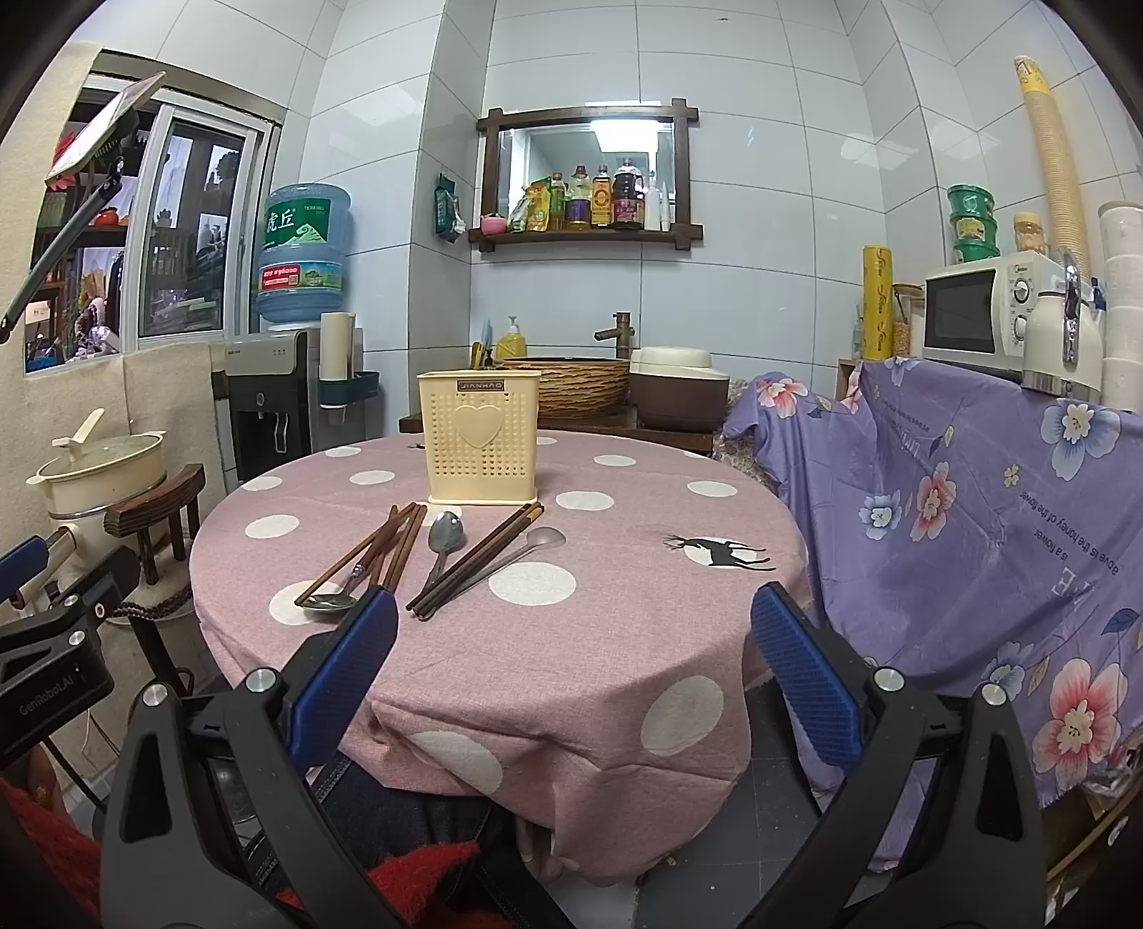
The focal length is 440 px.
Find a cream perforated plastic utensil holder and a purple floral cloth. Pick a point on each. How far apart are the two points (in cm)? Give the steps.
Cream perforated plastic utensil holder: at (478, 417), depth ~ 48.5 cm
Purple floral cloth: at (934, 556), depth ~ 57.4 cm
Difference in the image plane ~ 78.4 cm
Depth difference = 57.4 - 48.5 = 8.9 cm
Straight-line distance = sqrt(difference in the image plane**2 + depth difference**2) = sqrt(78.4**2 + 8.9**2) = 78.9 cm
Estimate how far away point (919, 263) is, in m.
0.921
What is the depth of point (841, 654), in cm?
7.4
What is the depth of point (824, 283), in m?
1.200
